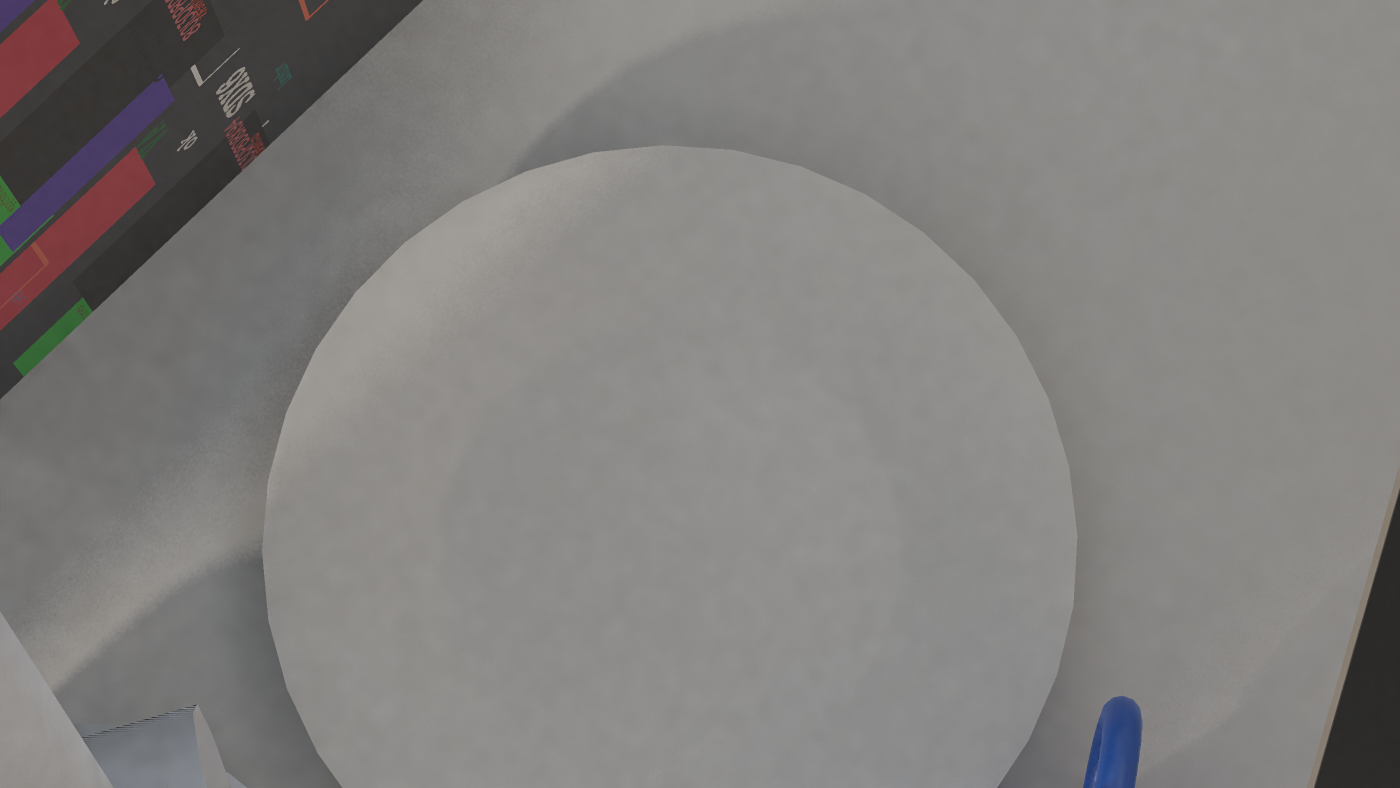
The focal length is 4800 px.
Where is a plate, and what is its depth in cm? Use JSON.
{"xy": [669, 496], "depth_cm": 128.4}
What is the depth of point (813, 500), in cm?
128.4
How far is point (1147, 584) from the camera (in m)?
1.283
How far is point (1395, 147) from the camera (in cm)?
130.4
